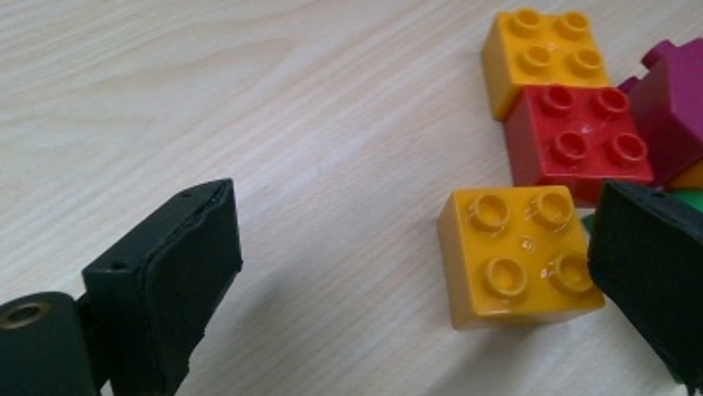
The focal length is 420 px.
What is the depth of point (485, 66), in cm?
15.1
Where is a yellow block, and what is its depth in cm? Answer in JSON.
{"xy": [510, 232], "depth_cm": 10.3}
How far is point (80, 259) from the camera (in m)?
0.111
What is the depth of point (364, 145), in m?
0.135
